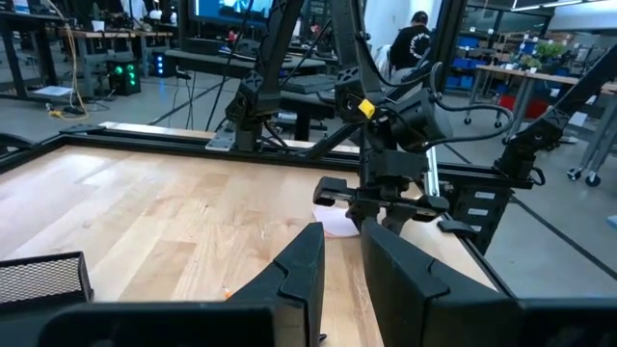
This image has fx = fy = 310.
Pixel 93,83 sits 4055 mm from the camera.
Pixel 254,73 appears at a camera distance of 596 mm.
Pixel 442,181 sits 691 mm from the camera.
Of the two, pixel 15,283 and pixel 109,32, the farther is pixel 109,32.
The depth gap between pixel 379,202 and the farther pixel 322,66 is 989 mm.
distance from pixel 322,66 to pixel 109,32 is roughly 4096 mm
